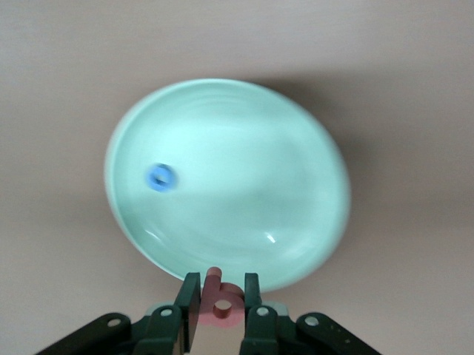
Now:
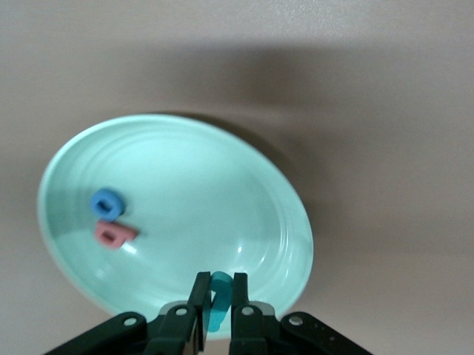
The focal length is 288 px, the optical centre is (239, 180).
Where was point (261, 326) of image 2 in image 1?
on the gripper
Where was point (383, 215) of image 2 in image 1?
[397, 154]
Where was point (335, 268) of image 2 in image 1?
[360, 212]
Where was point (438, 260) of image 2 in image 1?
[454, 194]
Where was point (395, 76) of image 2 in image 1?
[391, 25]
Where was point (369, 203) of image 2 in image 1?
[383, 144]
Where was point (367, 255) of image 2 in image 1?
[388, 195]
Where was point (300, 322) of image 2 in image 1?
on the gripper
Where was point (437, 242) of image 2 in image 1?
[450, 176]
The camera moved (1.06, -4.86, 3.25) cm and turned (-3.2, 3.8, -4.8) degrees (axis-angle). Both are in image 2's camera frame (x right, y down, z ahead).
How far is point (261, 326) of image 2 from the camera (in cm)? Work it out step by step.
In image 1: it moves with the camera, so can't triangulate
Depth ≈ 10.8 cm
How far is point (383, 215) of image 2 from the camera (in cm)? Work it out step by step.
In image 1: (397, 154)
Lens distortion: small
Corrected for the turn = (397, 154) rotated by (3.2, -3.8, 4.8) degrees = (376, 151)
Disparity in y = 151 - 215 = -64 px
Pixels from centre = 151 - 180 = -29 px
Depth = (focal length * move down - pixels from centre * move ahead) / disparity = (288 * (-4.86) - (-29) * 3.25) / (-64) = (-1399.68 - (-94.25)) / (-64) = -1305.43 / (-64) = 20.4 cm
